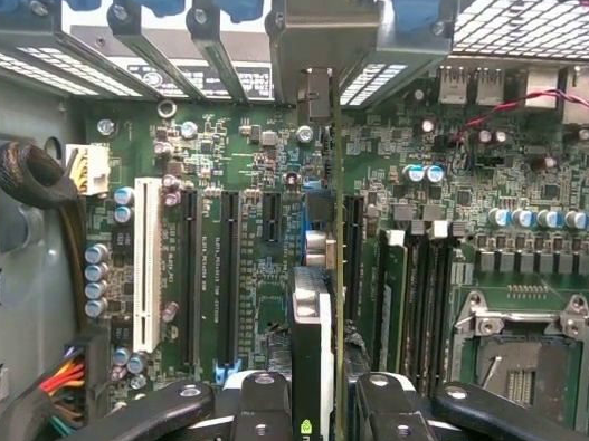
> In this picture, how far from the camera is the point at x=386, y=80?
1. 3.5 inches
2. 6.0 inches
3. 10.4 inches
2.
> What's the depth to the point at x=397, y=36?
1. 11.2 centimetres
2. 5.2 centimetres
1.
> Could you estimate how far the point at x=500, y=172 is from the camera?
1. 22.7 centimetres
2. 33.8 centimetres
1.
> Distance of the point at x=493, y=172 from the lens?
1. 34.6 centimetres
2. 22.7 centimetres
2.
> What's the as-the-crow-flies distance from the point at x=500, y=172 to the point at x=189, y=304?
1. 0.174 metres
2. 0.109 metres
1.
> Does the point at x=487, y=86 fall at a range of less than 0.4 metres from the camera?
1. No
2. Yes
2.
